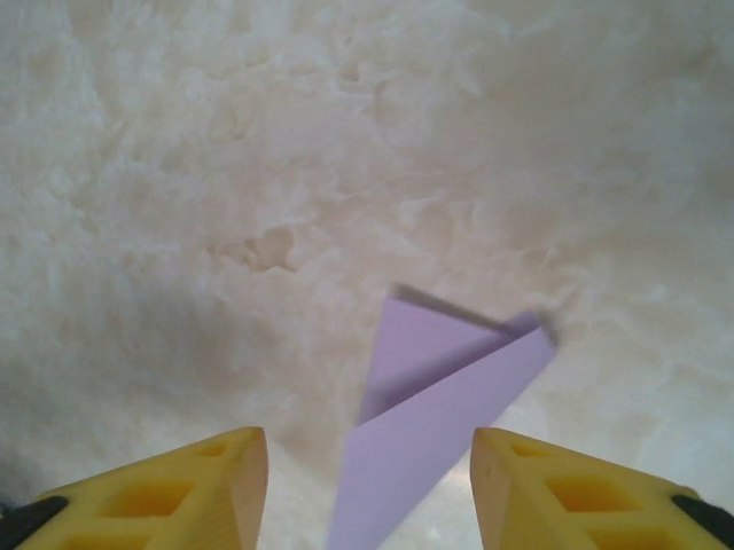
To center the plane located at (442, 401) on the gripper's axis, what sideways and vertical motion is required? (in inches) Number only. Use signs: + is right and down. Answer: 1.3, 2.6
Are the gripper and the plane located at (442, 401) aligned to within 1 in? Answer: No.
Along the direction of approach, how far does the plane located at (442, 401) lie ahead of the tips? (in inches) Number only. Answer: 3.5
